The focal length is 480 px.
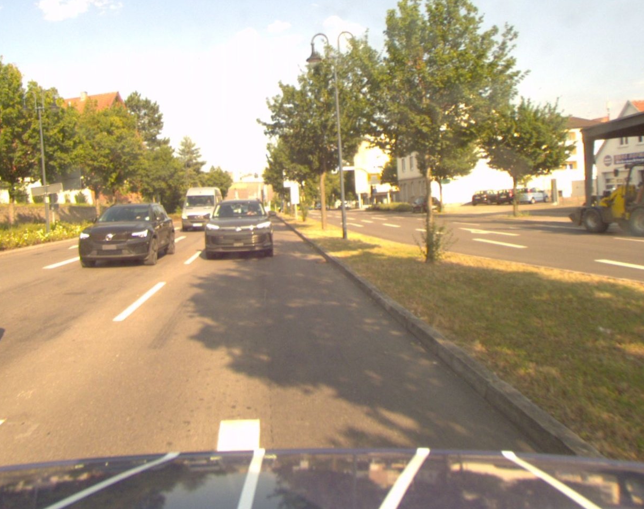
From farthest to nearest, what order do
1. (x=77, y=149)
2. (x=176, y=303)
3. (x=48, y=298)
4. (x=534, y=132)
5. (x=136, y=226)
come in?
1. (x=534, y=132)
2. (x=77, y=149)
3. (x=136, y=226)
4. (x=48, y=298)
5. (x=176, y=303)

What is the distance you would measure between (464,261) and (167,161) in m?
35.1

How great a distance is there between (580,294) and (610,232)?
441 inches

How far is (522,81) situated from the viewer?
8.66 m

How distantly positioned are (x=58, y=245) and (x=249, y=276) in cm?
1342

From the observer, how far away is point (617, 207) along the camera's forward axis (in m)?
17.6

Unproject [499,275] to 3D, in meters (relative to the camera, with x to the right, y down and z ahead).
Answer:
(3.08, 0.34, 9.29)

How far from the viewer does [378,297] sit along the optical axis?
7.76 meters

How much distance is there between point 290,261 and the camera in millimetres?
13132

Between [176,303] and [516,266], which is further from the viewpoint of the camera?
[516,266]

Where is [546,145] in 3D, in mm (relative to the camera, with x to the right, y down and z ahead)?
(11942, -6015, 27780)

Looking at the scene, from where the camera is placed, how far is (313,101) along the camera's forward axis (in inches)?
736

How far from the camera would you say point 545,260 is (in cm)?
1218

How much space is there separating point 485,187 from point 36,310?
168ft

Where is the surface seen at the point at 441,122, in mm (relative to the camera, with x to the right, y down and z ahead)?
(1926, -2217, 8226)

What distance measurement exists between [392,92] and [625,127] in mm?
23159

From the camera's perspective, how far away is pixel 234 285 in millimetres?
9397

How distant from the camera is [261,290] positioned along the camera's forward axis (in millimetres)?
9023

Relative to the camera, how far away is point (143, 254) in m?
11.4

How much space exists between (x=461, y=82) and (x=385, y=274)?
377cm

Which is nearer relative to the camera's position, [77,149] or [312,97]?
[312,97]

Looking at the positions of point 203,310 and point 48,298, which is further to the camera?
point 48,298

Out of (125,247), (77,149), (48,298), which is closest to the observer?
(48,298)
